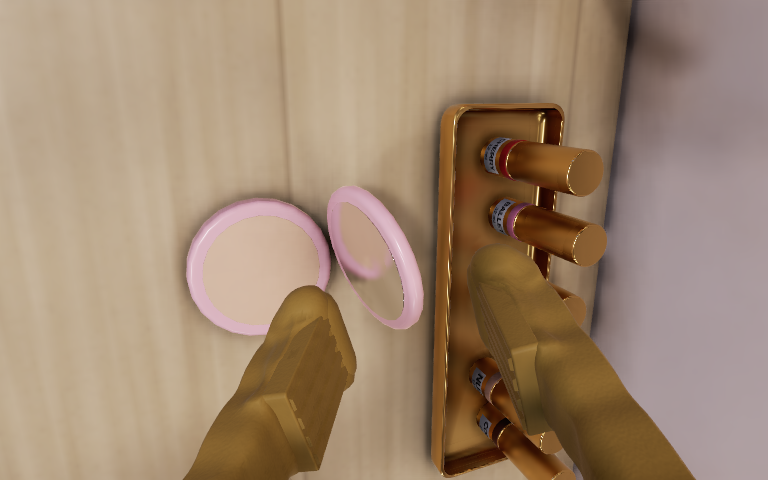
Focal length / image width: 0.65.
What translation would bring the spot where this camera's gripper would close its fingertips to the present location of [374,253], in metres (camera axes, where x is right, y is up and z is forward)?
(-0.011, 0.014, 0.084)

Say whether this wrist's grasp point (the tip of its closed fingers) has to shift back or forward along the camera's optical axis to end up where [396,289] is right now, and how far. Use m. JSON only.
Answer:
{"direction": "forward", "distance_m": 0.080}

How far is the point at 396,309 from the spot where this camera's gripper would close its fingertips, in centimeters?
8.9

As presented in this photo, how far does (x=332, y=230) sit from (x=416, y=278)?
0.207ft

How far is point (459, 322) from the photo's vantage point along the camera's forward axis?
31.9 cm

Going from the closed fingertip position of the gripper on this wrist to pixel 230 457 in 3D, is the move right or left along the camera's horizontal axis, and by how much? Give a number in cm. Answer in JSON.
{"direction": "left", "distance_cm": 3.4}

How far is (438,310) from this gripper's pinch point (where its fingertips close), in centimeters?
17.3

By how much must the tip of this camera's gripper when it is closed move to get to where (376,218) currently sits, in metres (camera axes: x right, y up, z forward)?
(-0.010, 0.029, 0.070)

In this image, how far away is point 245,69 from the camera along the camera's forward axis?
0.23 m

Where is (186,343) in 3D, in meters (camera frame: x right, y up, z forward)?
(-0.102, -0.053, 0.258)

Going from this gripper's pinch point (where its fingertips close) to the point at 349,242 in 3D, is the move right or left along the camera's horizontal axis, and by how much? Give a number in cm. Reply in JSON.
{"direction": "left", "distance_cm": 2.3}

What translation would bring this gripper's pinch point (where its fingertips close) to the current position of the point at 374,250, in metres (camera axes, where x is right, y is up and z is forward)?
(-0.011, 0.016, 0.083)

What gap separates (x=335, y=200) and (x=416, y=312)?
6.4cm

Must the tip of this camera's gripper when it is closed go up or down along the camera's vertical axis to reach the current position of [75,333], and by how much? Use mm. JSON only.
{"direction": "down", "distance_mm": 24}

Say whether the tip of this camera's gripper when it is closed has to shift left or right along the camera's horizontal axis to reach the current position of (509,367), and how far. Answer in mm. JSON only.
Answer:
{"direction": "right", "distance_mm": 17}

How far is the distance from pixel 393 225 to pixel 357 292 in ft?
0.21

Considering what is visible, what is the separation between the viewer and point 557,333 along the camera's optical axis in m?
0.10

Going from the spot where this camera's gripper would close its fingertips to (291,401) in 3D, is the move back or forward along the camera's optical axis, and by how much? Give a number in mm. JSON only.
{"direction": "back", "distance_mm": 34}

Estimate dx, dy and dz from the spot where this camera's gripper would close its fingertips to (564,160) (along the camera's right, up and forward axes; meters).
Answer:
(0.076, 0.057, 0.096)

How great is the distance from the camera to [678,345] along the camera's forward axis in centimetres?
31.0
